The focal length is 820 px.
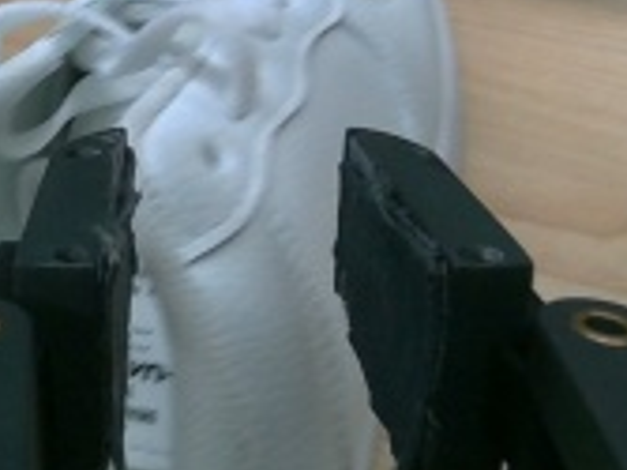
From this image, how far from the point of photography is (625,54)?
0.821ft

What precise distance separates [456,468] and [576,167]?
0.538 feet

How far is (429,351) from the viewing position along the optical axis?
0.080 meters

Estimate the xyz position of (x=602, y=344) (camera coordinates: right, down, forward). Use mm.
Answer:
(23, 9, 74)

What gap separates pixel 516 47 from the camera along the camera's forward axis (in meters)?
0.256

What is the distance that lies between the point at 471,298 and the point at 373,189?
0.021 metres

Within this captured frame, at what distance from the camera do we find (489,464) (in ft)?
0.276

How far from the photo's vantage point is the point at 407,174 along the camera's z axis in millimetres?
94

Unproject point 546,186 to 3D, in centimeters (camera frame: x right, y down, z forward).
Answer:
(6.0, -1.4, 23.1)

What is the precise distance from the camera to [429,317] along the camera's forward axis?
0.079 metres

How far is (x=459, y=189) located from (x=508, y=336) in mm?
19

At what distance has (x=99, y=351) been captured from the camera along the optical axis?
7.4cm

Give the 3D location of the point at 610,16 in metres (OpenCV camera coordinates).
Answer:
(0.088, -0.066, 0.258)

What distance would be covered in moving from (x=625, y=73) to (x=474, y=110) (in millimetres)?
43

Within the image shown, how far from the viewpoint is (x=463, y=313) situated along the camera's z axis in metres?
0.078

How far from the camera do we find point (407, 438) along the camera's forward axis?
0.085 meters
